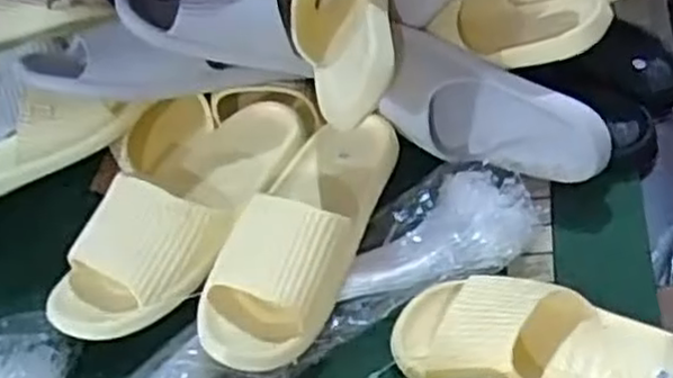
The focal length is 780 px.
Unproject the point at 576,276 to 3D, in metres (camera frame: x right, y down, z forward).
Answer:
(0.205, 0.075, 0.649)

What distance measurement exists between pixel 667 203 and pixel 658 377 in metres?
0.201

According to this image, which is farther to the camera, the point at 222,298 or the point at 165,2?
the point at 165,2

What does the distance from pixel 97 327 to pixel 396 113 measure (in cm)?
30.1

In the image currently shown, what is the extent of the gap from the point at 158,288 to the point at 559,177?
0.359 metres

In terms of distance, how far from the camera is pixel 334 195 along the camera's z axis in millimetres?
736

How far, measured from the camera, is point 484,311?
0.606 meters

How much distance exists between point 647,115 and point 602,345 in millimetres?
257

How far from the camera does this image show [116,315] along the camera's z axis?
2.253ft

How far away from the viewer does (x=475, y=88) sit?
2.238ft

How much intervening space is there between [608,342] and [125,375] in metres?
0.391

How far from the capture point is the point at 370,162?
73.5 cm

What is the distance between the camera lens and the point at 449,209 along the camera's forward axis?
2.201 ft

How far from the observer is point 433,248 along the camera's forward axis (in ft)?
2.171

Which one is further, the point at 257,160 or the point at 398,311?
the point at 257,160

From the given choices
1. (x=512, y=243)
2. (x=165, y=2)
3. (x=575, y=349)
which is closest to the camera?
(x=575, y=349)

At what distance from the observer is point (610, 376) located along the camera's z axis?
0.560m

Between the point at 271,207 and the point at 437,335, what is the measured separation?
0.548 ft

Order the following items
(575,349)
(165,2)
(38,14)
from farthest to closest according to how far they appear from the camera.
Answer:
1. (38,14)
2. (165,2)
3. (575,349)

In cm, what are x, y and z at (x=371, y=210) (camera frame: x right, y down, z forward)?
(3.5, 2.0, 74.0)

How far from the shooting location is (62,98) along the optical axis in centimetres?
76.3

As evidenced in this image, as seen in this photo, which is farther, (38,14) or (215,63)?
(38,14)

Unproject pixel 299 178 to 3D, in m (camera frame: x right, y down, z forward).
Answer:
(-0.031, -0.010, 0.729)
